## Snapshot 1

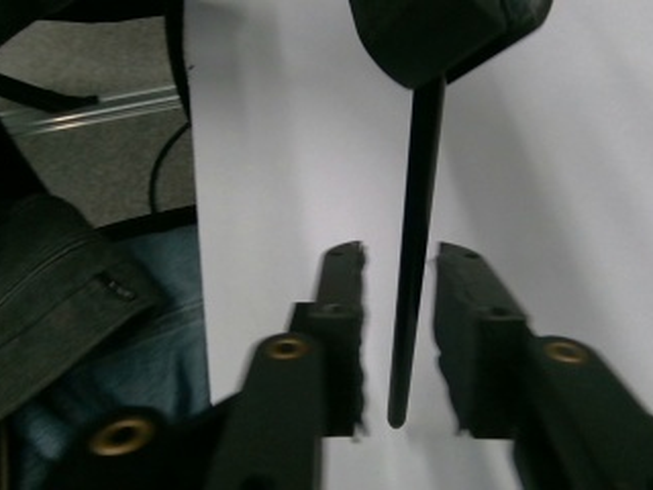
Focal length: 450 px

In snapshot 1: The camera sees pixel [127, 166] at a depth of 42.4 inches.
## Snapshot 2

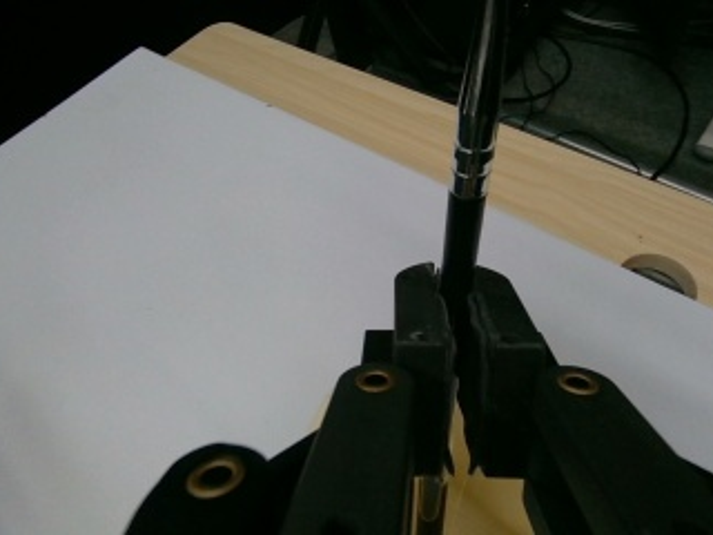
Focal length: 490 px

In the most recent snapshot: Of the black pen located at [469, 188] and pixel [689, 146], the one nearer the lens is the black pen located at [469, 188].
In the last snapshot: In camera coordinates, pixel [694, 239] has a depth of 12.1 inches.
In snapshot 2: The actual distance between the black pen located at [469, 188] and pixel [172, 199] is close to 14.3 inches.
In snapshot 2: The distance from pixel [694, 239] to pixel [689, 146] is 40.2 inches.
